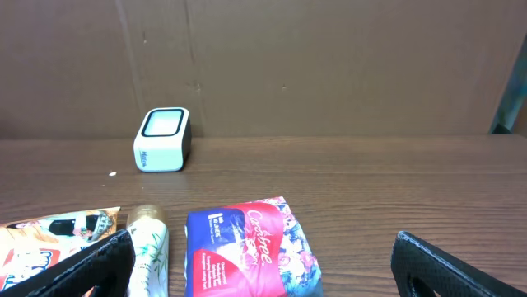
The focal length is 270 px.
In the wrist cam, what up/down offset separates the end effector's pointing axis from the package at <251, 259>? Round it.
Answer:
down by 0.12 meters
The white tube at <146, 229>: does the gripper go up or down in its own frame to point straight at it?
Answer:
down
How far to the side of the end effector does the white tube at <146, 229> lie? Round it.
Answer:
left by 0.13 meters
